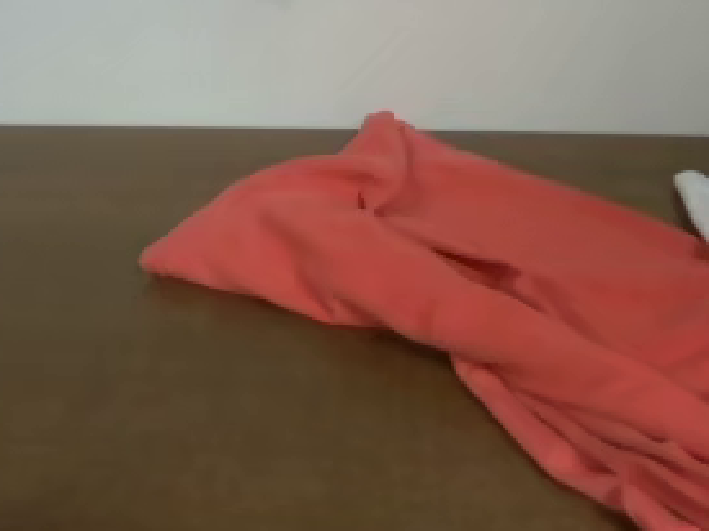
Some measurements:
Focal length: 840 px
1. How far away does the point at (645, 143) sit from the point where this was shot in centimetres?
61.1
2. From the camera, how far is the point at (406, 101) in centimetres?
61.8
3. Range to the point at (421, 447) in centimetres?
34.7
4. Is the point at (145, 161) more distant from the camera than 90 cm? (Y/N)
N
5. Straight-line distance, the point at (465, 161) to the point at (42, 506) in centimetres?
33.6
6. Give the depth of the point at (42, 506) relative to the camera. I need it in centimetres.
32.0
